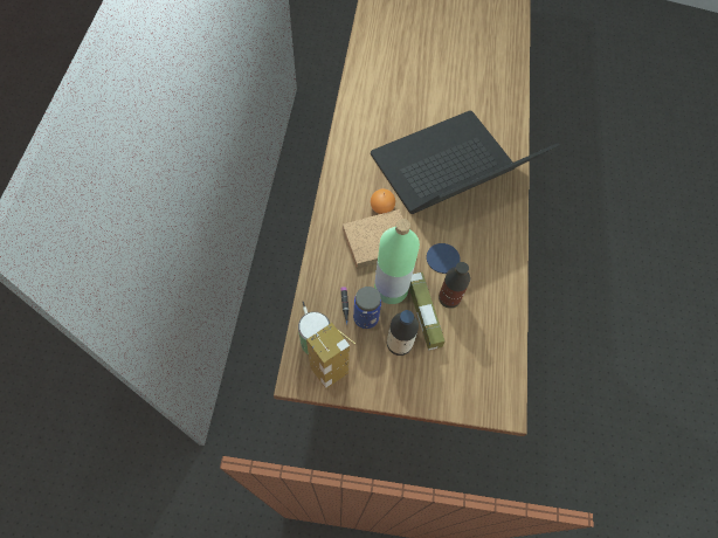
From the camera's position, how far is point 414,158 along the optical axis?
1.638 metres

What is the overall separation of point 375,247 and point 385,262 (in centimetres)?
21.9

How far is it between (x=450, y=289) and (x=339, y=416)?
1030mm

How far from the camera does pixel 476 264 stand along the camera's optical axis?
4.915 feet

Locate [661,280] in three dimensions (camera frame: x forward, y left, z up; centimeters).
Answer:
(250.6, -133.5, -4.9)

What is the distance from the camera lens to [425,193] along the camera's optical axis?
1.582 m

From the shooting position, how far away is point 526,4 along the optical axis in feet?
6.482

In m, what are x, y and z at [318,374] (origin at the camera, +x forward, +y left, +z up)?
(1.304, 0.093, -0.244)

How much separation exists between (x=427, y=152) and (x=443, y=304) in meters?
0.480

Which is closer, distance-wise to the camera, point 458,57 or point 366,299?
point 366,299

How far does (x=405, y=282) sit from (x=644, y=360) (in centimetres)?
149.6

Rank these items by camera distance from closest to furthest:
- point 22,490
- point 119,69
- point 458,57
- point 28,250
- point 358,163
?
point 28,250, point 119,69, point 358,163, point 458,57, point 22,490

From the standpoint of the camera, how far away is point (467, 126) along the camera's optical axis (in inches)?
66.86

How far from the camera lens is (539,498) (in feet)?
6.802

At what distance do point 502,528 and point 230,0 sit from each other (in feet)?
5.273

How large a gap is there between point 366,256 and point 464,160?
43.7 cm

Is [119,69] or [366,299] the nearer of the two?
[119,69]

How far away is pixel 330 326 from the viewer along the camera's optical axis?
1194 millimetres

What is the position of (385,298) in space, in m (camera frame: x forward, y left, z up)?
(1.417, -0.066, -0.075)

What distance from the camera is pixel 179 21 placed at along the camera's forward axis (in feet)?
4.486

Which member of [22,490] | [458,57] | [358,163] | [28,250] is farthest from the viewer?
[22,490]

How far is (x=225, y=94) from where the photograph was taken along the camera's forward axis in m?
1.790
